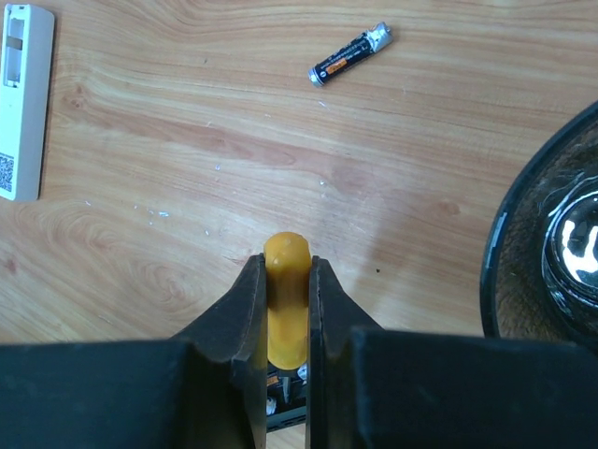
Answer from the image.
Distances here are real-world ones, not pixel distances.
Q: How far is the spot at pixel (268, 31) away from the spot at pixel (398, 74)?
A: 7.9 centimetres.
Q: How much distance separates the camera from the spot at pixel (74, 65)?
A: 29.6 centimetres.
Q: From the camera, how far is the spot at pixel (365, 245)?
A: 20.1 centimetres.
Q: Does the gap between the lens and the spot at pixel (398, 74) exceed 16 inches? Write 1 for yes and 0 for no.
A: 0
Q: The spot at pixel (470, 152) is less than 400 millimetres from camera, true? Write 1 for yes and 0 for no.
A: 1
